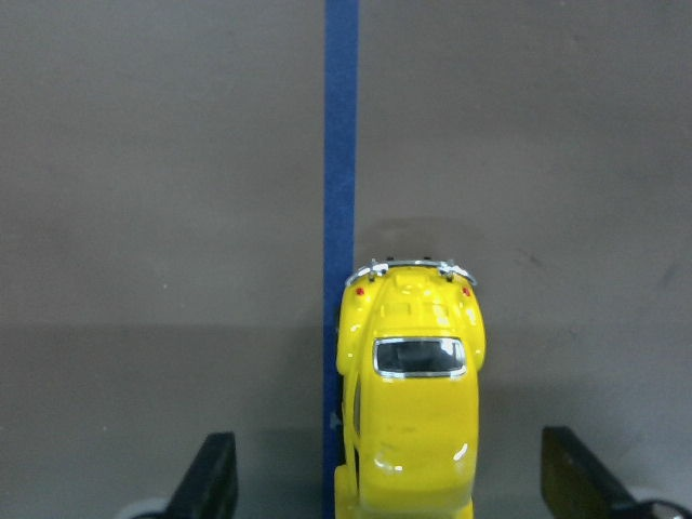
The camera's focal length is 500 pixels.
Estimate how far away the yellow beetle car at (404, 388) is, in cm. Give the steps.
Real size ≈ 3.8 cm
Endpoints: (343, 388), (477, 390)
Size in pixels = √((477 - 343)² + (390 - 388)²) = 134 px
Distance = focal length × real size / size in pixels = 500 × 3.8 / 134 = 14.2 cm
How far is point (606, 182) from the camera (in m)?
0.16
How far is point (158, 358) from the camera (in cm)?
17.1
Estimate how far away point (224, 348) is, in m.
0.17
